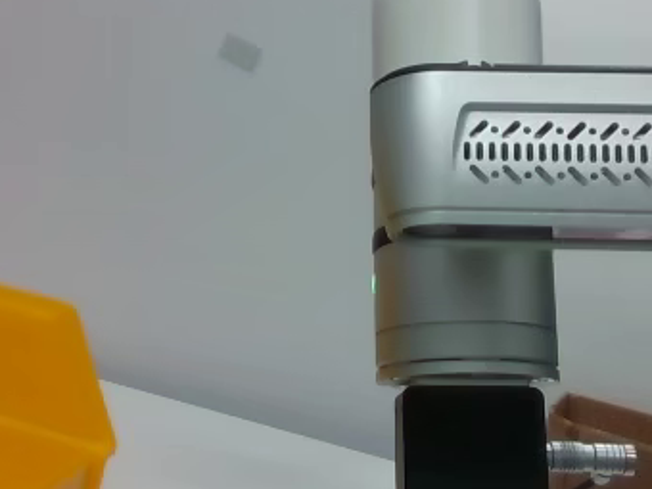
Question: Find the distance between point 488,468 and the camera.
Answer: ~35.6 cm

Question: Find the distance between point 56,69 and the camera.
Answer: ~90.8 cm

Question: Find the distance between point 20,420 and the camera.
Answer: ~55.4 cm

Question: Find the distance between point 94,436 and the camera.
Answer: ~55.0 cm

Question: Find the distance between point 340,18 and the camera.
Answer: ~87.9 cm

